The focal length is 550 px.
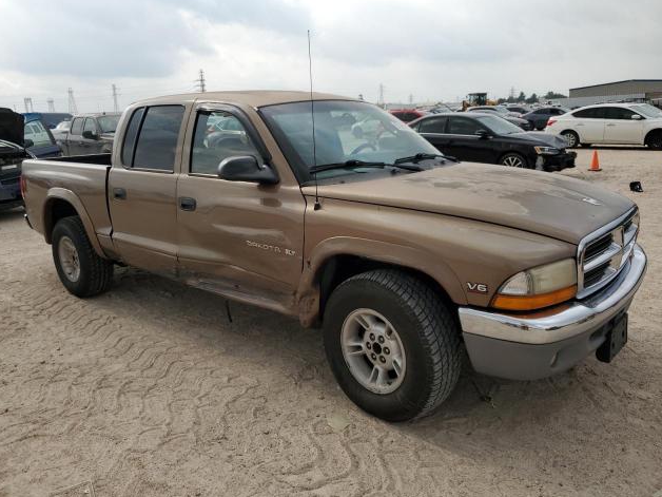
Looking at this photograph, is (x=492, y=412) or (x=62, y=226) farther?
(x=62, y=226)

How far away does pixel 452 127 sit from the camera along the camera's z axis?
1232cm

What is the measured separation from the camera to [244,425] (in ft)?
10.4

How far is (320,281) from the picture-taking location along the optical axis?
3364 mm

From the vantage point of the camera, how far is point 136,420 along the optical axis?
3.24 meters

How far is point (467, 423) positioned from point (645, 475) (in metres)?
0.89

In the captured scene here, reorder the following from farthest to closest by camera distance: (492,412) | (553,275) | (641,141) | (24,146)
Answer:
(641,141) → (24,146) → (492,412) → (553,275)

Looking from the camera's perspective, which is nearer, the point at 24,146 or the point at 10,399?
the point at 10,399

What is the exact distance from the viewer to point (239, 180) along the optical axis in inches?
138

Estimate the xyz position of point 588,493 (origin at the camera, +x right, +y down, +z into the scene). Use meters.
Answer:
(1.20, 1.14, 2.56)

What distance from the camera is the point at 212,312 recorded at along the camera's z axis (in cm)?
484

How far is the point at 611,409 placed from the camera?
10.5 feet

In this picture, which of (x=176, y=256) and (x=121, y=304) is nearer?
(x=176, y=256)

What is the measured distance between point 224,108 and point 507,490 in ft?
9.59

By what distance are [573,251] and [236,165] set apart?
1.89 meters

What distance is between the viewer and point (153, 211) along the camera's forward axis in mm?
4185

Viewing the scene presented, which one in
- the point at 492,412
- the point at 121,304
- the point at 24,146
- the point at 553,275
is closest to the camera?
the point at 553,275

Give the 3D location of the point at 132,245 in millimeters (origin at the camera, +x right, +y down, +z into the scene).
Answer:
(-1611, -26, 4463)

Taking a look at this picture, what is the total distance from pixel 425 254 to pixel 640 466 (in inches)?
58.8

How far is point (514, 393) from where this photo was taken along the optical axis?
3420 mm

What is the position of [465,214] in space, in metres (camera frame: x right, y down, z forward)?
(0.68, -0.17, 2.78)

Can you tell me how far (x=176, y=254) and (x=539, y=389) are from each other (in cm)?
266

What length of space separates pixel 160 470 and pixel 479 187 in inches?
91.2
